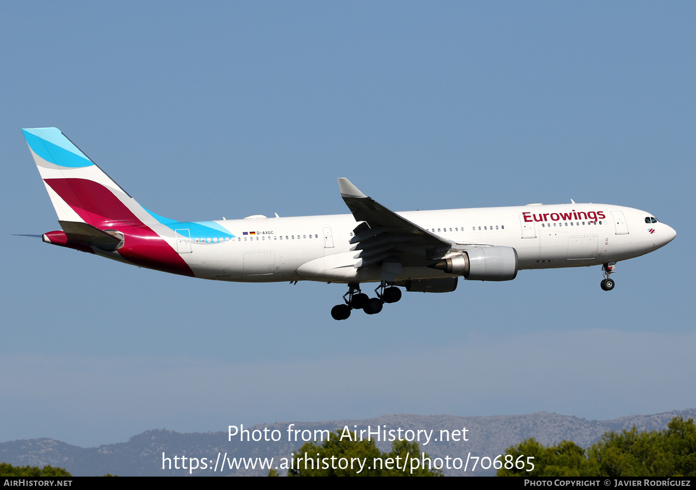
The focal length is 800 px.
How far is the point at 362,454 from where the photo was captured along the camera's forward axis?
2613 inches

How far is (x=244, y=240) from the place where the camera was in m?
39.7

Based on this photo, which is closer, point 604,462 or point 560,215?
point 560,215

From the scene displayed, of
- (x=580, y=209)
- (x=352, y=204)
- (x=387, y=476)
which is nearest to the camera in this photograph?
(x=352, y=204)

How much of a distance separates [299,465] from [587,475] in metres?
22.3

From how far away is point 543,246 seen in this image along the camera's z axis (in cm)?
4156

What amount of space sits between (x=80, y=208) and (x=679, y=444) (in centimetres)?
5444

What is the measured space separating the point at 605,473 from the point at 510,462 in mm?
7794

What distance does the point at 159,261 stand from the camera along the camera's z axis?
39.1m

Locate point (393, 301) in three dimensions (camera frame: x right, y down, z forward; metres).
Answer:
(2.46, 3.05, 42.88)

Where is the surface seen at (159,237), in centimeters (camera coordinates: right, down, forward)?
(-926, -34, 3919)

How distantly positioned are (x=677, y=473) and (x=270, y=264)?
44135 millimetres

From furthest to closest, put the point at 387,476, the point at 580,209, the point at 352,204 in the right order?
the point at 387,476
the point at 580,209
the point at 352,204

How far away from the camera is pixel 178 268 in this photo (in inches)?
1550

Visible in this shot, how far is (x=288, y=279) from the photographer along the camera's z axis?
41.0 metres

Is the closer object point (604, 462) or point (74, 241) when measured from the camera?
point (74, 241)

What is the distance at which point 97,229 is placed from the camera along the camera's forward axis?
3775 cm

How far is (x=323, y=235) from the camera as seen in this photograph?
40438 millimetres

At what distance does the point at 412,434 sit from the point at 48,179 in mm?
27807

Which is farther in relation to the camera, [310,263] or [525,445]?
[525,445]

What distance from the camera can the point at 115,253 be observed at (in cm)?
3900

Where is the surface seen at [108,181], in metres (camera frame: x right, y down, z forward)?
(-12.41, -3.30, 41.28)

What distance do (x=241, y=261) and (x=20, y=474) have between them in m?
49.8
